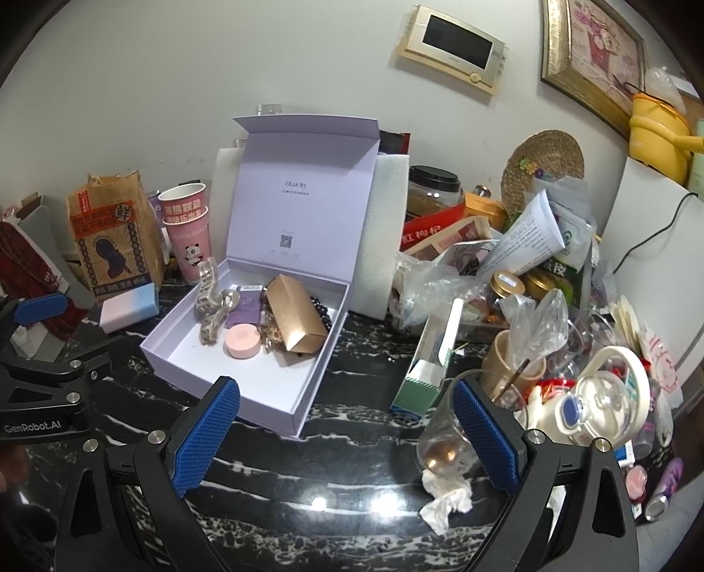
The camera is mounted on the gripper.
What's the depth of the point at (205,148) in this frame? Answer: 537 mm or so.
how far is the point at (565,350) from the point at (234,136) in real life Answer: 802 mm or so.
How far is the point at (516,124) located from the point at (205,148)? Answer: roughly 782 mm
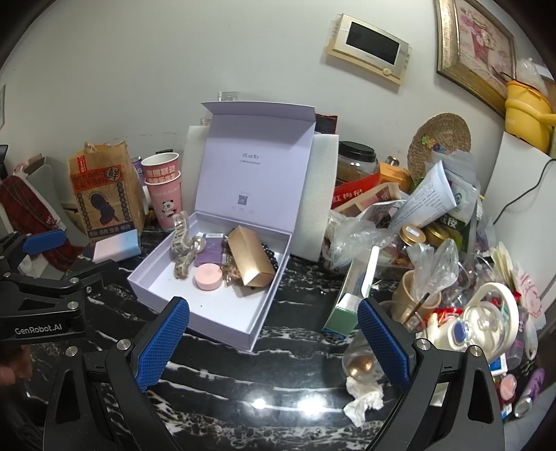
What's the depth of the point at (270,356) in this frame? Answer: 278 mm or so.
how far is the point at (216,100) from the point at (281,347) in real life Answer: 649 mm or so.
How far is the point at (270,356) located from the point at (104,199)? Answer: roughly 468 mm
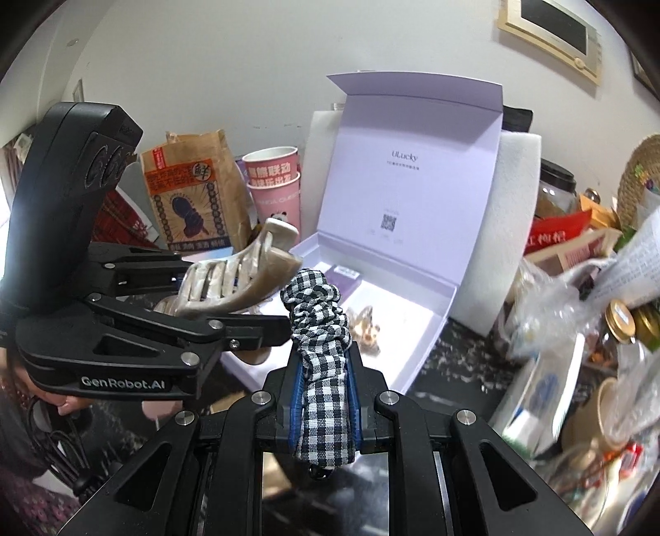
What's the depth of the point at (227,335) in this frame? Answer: 111 mm or so.
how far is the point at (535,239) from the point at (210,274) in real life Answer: 346 mm or so.
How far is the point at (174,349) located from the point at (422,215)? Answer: roughly 291 mm
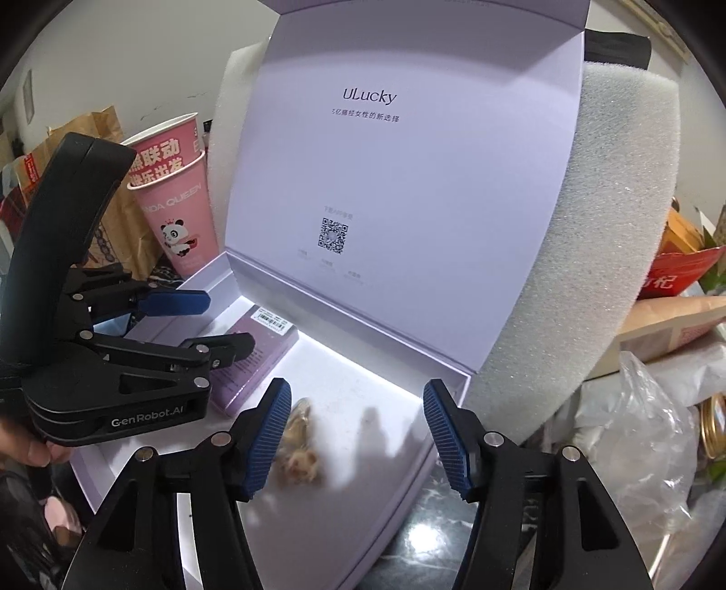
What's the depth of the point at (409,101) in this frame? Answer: 119 mm or so.
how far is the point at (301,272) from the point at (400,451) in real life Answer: 143 mm or so.
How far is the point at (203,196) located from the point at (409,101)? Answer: roughly 215 mm
